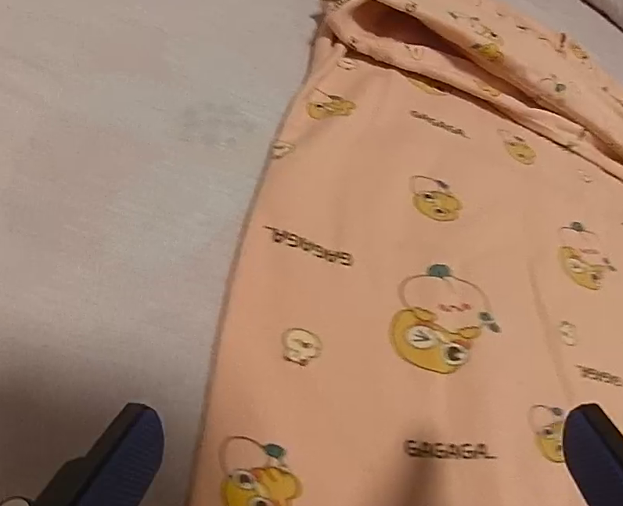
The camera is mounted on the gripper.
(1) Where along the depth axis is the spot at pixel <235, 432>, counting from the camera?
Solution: approx. 137 mm
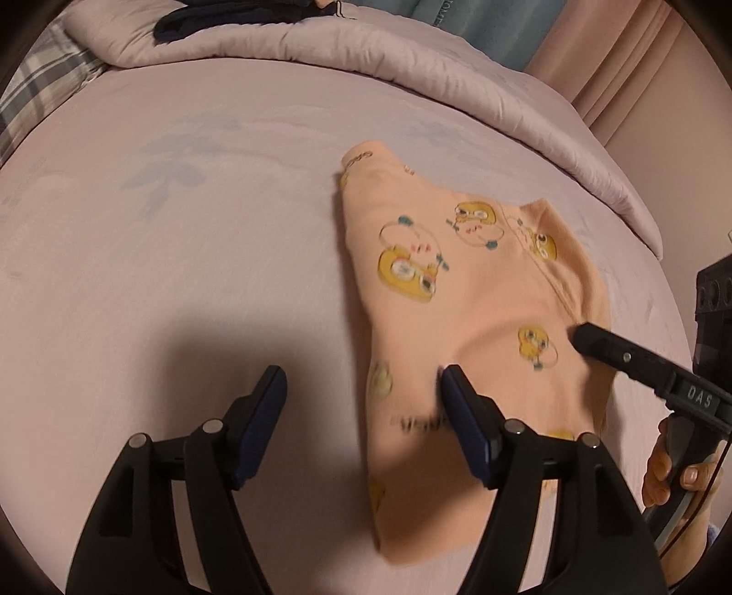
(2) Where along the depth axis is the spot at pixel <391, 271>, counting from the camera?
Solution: approx. 133 mm
